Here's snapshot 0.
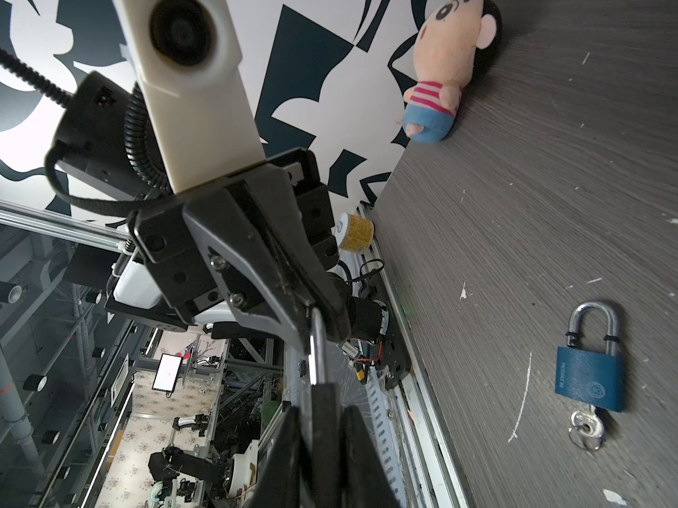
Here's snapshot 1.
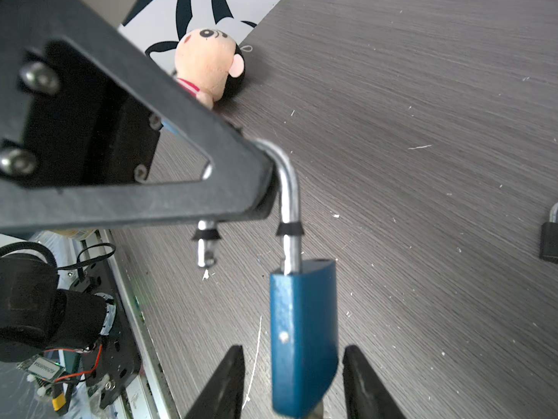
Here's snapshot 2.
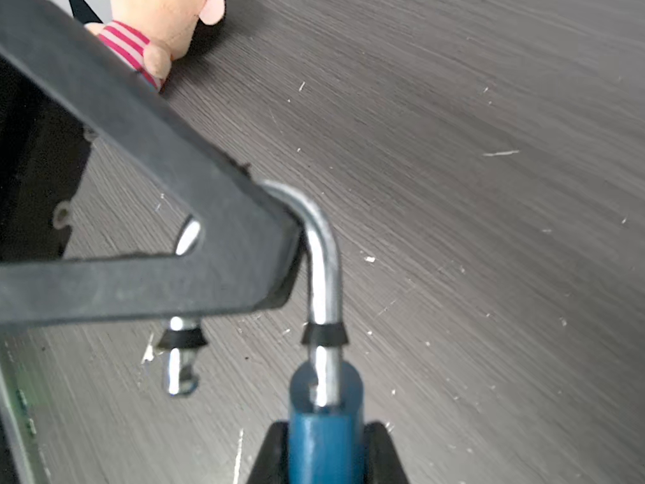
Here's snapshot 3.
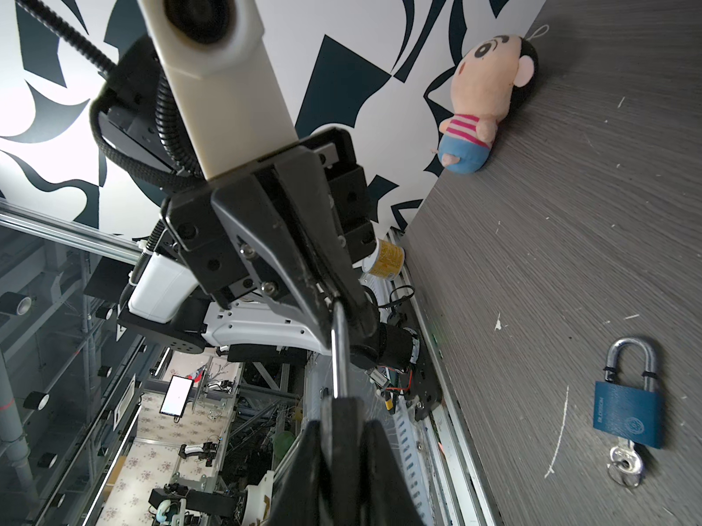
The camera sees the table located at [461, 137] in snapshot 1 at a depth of 26.2 cm.
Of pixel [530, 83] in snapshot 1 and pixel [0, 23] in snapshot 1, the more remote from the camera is pixel [530, 83] in snapshot 1.
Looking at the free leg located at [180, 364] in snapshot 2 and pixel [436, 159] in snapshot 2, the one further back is pixel [436, 159] in snapshot 2.
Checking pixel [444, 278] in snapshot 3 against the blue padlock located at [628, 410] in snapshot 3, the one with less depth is the blue padlock located at [628, 410] in snapshot 3.
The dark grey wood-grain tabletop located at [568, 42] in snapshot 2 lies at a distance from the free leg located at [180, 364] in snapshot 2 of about 36.2 cm.
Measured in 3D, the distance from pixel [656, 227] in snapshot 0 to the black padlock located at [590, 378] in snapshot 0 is 11.0 cm.
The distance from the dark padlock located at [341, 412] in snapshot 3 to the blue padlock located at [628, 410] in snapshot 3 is 25.7 cm.
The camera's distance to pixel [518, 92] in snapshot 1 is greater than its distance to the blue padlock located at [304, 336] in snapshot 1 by 18.4 cm.
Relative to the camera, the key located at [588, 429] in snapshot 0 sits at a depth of 21.5 cm.
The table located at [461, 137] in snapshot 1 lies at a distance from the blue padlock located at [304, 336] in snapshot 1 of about 28.8 cm.
